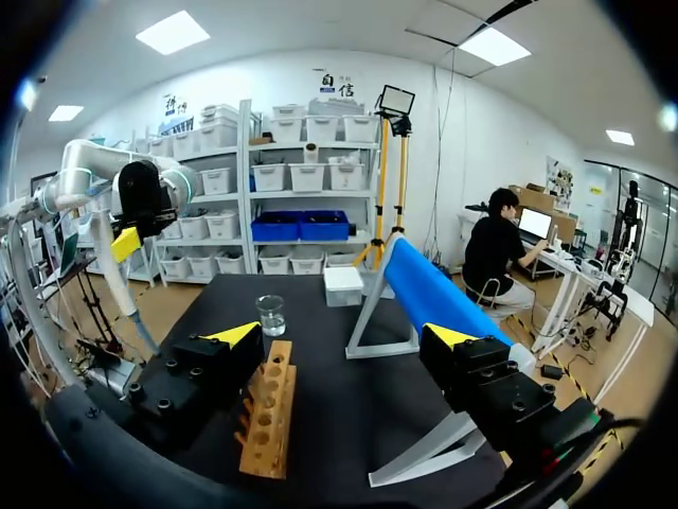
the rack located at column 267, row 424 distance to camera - 0.22 m.
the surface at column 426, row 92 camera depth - 2.03 m.
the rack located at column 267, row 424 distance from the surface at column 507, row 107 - 3.90 m.
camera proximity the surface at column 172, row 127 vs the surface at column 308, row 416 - The surface at column 308, row 416.
